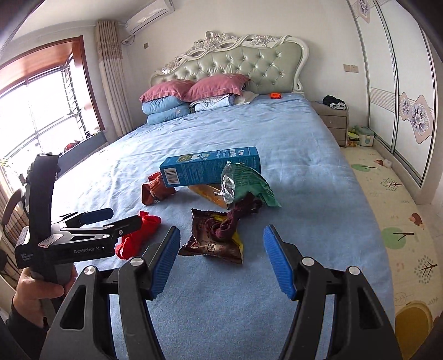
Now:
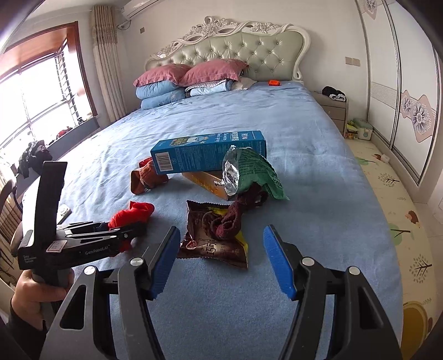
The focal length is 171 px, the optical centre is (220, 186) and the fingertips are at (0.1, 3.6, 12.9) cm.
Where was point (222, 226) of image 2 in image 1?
[220, 229]
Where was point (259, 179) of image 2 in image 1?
[253, 190]
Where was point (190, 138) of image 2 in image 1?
[194, 155]
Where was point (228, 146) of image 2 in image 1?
[225, 162]
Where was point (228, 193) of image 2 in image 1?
[226, 202]
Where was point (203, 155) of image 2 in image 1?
[205, 170]
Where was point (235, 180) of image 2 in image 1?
[232, 190]
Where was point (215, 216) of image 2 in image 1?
[215, 222]
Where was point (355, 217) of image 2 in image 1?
[345, 220]
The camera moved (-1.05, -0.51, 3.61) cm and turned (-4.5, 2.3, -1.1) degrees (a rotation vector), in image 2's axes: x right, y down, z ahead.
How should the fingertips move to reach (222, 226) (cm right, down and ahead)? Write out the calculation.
Match in image 1: (220, 229)
Lens distortion: small
Without the rotation = (220, 229) rotated by (4.5, -2.3, 1.1) degrees = (212, 215)
Parallax in y = 215 − 226 = -11 px
Pixels from centre = 215 − 186 = 29 px
Depth = (focal length × move down − pixels from centre × move ahead) / parallax = (171 × (-0.51) − 29 × 3.61) / (-11) = (-87.21 − 104.69) / (-11) = -191.9 / (-11) = 17.4 cm
Right of the camera = (x − centre x) × depth / focal length = (222 − 220) × 17.4 / 171 = 0.2 cm
Down from the camera = (y − centre y) × depth / focal length = (226 − 186) × 17.4 / 171 = 4.1 cm
Offset = (right, down, depth) − fingertips = (0.2, 4.1, 17.4) − (0.1, 3.6, 12.9) = (0.1, 0.5, 4.5) cm
Between the fingers? no
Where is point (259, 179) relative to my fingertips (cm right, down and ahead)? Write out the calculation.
Match in image 1: (253, 190)
Lens distortion: small
Without the rotation = (253, 190) rotated by (4.5, -2.3, 1.1) degrees = (246, 177)
Parallax in x = 246 − 259 = -13 px
Pixels from centre = 246 − 220 = 26 px
Depth = (focal length × move right − pixels from centre × move ahead) / parallax = (171 × (-1.05) − 26 × 3.61) / (-13) = (-179.55 − 93.86) / (-13) = -273.41 / (-13) = 21.0 cm
Right of the camera = (x − centre x) × depth / focal length = (259 − 220) × 21.0 / 171 = 4.8 cm
Down from the camera = (y − centre y) × depth / focal length = (179 − 186) × 21.0 / 171 = -0.9 cm
Offset = (right, down, depth) − fingertips = (4.8, -0.9, 21.0) − (0.1, 3.6, 12.9) = (4.7, -4.5, 8.1) cm
Between the fingers? no
